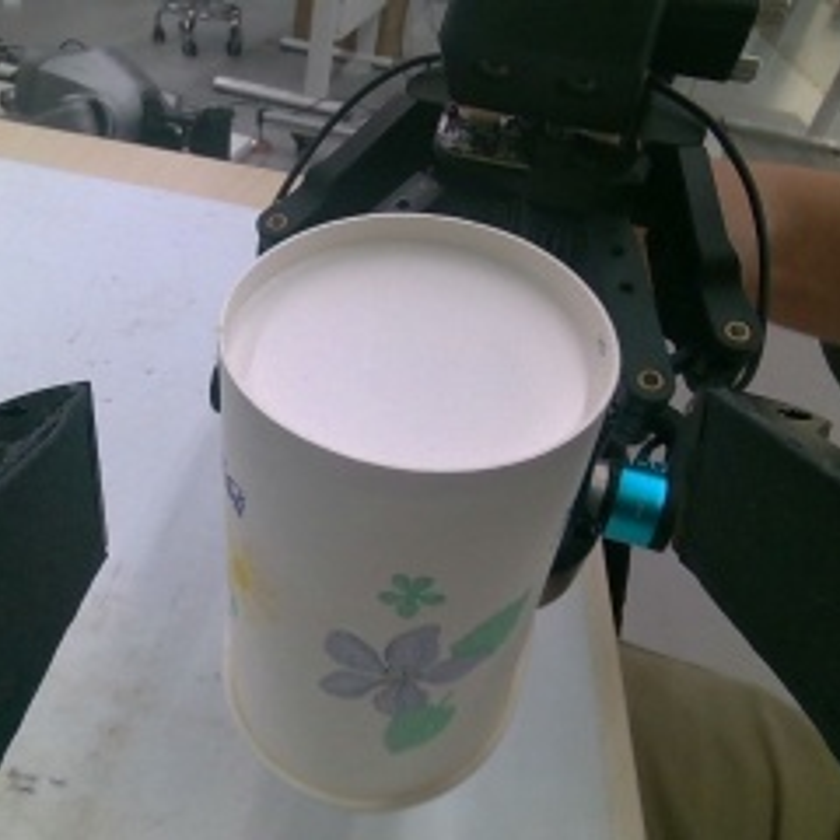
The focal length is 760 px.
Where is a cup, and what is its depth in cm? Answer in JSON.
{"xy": [404, 526], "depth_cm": 9.7}
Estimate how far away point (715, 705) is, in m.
0.350
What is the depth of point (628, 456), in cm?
15.1
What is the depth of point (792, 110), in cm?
331.5
